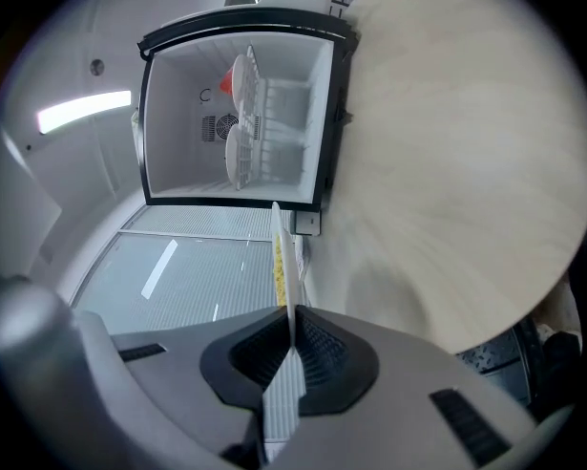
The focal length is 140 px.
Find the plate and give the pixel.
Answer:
[285,270]

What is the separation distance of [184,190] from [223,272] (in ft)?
2.02

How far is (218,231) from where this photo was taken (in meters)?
1.02

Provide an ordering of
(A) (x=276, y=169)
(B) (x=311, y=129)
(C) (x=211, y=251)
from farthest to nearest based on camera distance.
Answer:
(C) (x=211, y=251) → (A) (x=276, y=169) → (B) (x=311, y=129)

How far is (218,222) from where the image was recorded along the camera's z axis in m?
1.11

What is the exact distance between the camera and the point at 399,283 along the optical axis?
135 millimetres

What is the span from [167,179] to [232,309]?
637 millimetres

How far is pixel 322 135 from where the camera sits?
26.4 centimetres

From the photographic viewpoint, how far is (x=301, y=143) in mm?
436

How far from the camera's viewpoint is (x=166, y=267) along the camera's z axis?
2.462ft

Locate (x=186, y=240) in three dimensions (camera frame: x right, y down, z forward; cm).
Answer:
(-79.8, 3.6, 93.8)

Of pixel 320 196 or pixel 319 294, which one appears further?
pixel 319 294

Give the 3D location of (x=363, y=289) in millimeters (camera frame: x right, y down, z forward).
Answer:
(108, 85, 202)

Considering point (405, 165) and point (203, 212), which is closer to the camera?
point (405, 165)

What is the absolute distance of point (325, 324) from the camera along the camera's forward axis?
7.6cm

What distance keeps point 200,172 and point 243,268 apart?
1.927 feet

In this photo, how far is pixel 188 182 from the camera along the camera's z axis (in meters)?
0.38

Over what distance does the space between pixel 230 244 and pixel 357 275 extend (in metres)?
0.93
